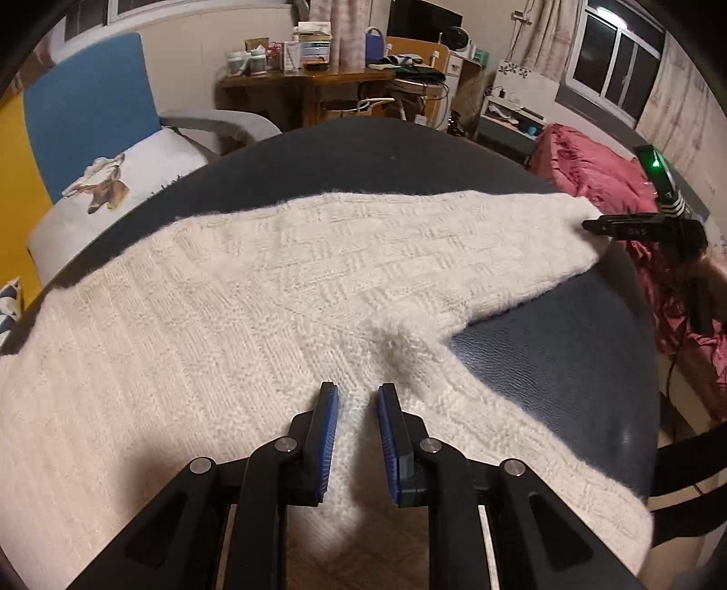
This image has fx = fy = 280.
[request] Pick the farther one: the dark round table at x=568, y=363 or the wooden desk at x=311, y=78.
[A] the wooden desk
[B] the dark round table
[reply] [A]
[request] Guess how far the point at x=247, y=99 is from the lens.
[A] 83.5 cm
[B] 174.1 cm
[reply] [A]
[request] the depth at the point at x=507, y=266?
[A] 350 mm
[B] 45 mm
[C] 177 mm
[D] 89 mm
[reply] [C]
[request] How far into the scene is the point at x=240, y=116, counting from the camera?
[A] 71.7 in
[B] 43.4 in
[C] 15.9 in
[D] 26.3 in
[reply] [C]
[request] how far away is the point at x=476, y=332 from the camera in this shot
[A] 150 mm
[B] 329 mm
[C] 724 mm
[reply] [A]
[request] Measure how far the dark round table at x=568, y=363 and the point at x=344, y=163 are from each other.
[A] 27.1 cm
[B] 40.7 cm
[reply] [A]
